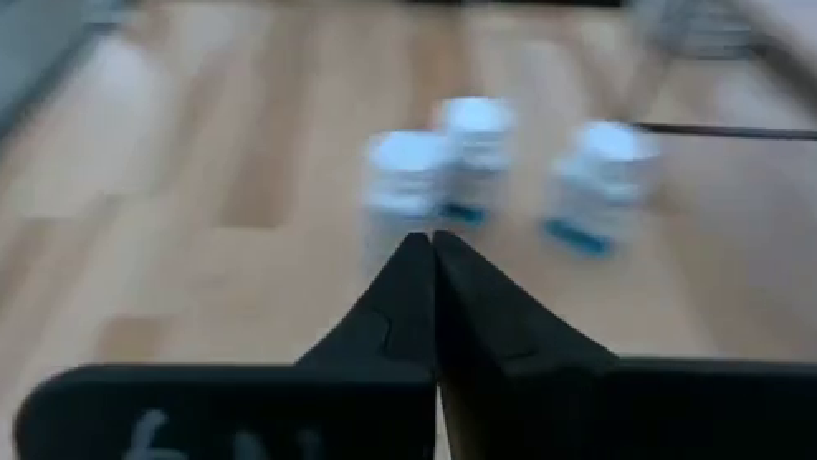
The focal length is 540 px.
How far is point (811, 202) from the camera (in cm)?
44.1
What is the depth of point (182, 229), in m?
0.377
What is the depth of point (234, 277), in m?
0.347
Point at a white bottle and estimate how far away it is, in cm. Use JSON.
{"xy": [606, 172], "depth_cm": 32.2}
